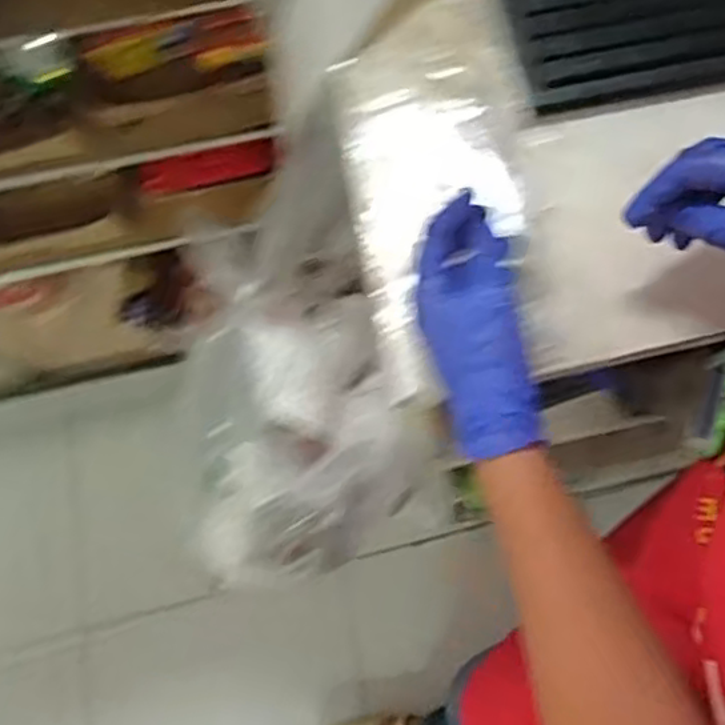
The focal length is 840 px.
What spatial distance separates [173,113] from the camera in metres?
0.913

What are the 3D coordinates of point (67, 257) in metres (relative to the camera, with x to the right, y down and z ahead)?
(-0.379, -0.147, 1.159)

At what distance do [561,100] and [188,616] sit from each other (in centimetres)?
110.3

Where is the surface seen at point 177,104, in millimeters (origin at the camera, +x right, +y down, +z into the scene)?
(-194, -283, 909)

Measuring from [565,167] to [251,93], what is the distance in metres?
0.475

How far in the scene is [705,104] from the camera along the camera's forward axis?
54.2 centimetres

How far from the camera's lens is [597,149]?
0.544 meters

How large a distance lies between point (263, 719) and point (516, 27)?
44.31 inches

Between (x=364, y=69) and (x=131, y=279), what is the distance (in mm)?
800

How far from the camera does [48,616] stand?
1471 millimetres

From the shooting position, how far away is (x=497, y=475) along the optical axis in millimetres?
418

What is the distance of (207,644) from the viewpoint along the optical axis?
4.580 feet

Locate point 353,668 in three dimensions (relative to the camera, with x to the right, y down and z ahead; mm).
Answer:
(0, 458, 1371)

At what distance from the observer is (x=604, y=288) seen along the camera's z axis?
1.682ft

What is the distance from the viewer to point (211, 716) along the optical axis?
1369 millimetres

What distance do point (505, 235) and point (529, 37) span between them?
0.157 m

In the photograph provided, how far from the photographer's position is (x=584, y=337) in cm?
51.1
